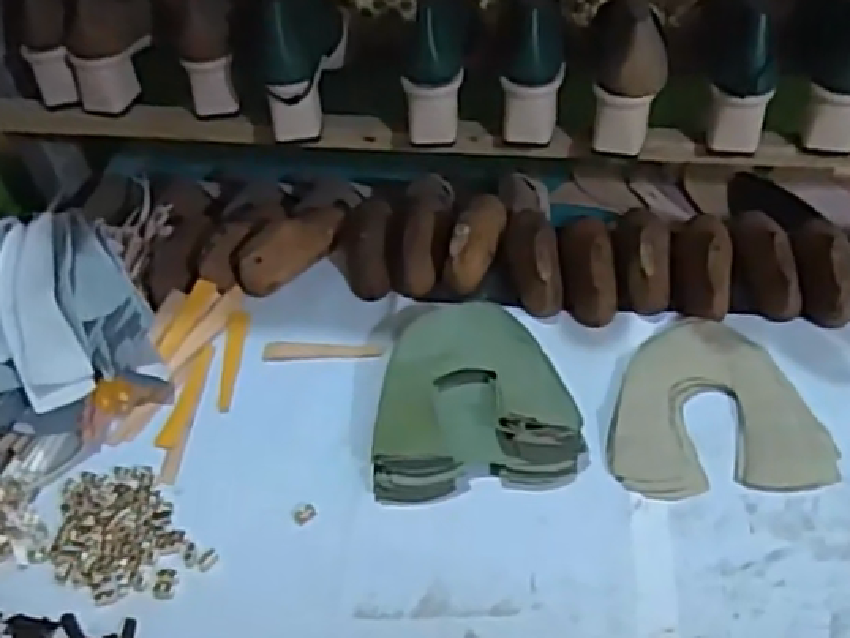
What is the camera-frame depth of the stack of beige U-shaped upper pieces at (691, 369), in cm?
76.7
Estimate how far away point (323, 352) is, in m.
0.848
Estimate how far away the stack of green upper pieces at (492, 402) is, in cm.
77.3
